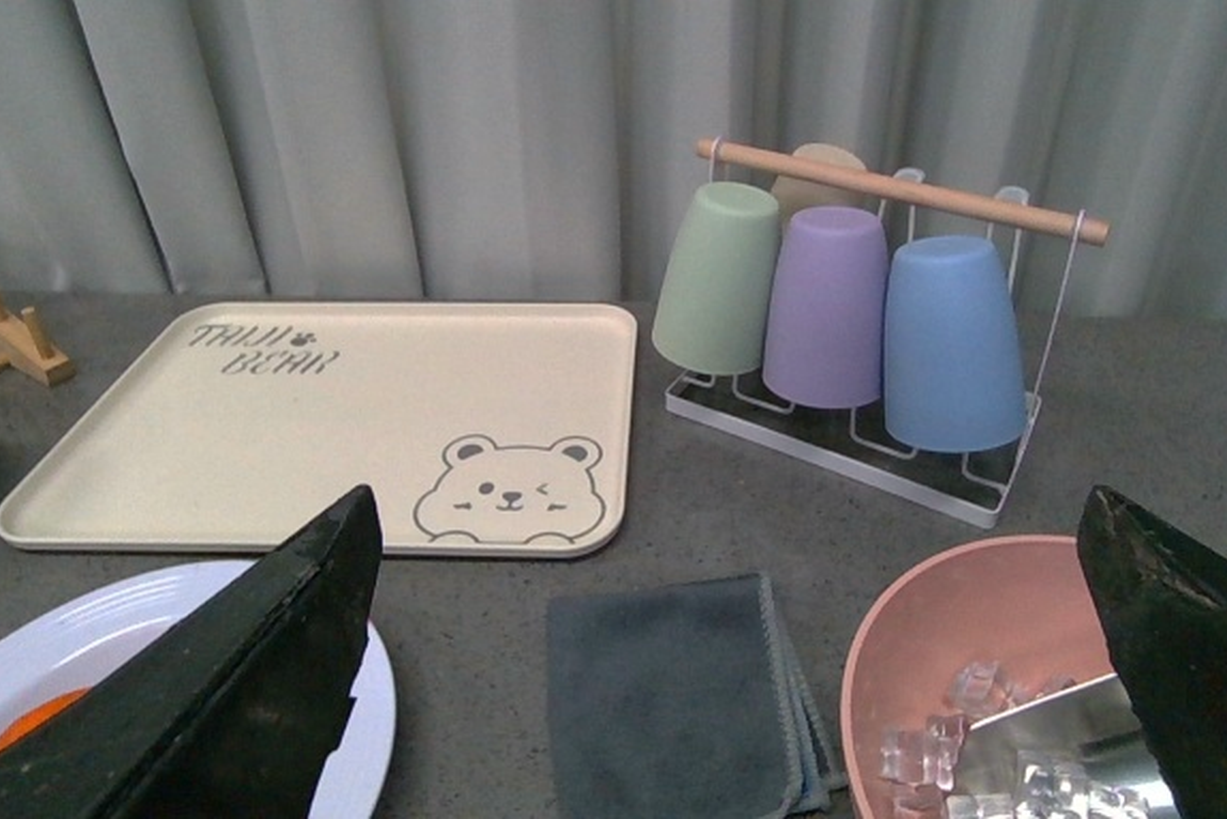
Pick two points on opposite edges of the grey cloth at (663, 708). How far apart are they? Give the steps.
Physical size ≈ 12.4 cm
Edge pixels: (548, 723), (809, 690)
Size in pixels = sqrt((809 - 548)^2 + (723 - 690)^2) = 263 px
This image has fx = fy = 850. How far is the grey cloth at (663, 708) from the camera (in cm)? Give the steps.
Depth = focal length * physical size / size in pixels = 850 * 12.4 / 263 = 40.1 cm
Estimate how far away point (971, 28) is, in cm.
64.0
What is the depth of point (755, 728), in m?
0.387
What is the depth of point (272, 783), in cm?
7.7
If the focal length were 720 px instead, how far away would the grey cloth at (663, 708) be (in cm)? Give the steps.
Depth = focal length * physical size / size in pixels = 720 * 12.4 / 263 = 33.9 cm
